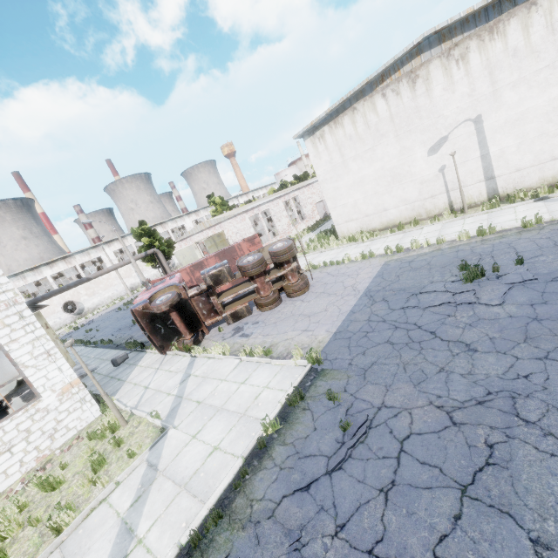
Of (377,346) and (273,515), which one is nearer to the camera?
(273,515)

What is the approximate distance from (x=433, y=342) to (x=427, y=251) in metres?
6.84

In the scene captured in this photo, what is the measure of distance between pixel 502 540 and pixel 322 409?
135 inches

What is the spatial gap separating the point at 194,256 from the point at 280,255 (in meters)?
23.0

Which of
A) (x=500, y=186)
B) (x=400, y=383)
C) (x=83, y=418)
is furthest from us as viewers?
(x=500, y=186)

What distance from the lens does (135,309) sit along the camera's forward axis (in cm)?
1275

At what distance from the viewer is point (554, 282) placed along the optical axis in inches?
284

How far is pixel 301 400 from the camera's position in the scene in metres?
6.96

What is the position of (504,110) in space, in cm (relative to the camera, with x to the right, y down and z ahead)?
(1075, -805, 1331)

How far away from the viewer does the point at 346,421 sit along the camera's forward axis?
220 inches

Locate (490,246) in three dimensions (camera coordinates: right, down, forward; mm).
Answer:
(7987, -1235, 10539)

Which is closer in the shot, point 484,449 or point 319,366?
point 484,449

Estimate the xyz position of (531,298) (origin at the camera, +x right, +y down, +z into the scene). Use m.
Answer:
(6.34, 0.49, 7.00)

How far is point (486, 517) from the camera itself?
359 cm

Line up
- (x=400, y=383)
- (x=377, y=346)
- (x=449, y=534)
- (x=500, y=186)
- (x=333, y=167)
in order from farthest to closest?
(x=333, y=167)
(x=500, y=186)
(x=377, y=346)
(x=400, y=383)
(x=449, y=534)

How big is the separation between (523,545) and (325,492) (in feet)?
8.40

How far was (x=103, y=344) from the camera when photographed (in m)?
21.5

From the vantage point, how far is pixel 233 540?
4578mm

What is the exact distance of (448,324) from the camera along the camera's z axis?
7363mm

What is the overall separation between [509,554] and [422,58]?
18557 millimetres

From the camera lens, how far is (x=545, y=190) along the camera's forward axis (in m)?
13.1

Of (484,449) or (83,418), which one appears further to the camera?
(83,418)

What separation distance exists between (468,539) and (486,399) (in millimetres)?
2347
